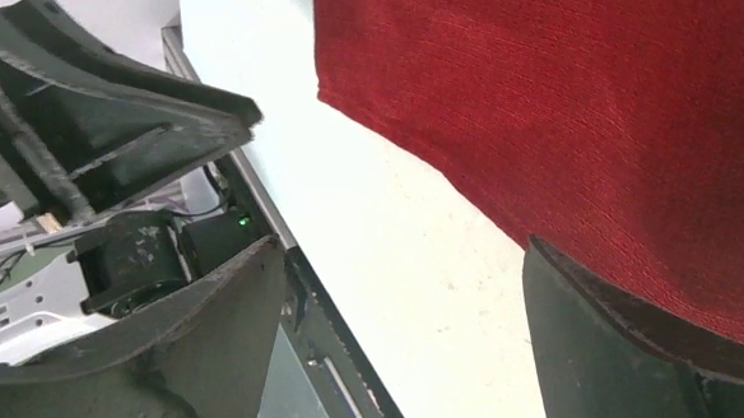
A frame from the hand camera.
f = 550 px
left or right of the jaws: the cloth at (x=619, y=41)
right
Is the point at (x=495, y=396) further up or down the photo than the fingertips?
down
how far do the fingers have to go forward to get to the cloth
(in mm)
51 mm
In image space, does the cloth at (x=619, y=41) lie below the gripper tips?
no
